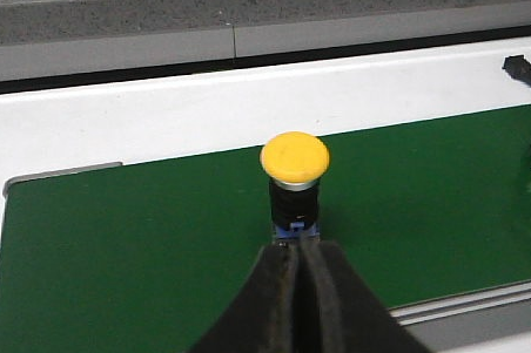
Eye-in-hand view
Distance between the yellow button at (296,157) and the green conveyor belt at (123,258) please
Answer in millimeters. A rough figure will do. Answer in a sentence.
The distance from the yellow button at (296,157) to the green conveyor belt at (123,258) is 135 mm.
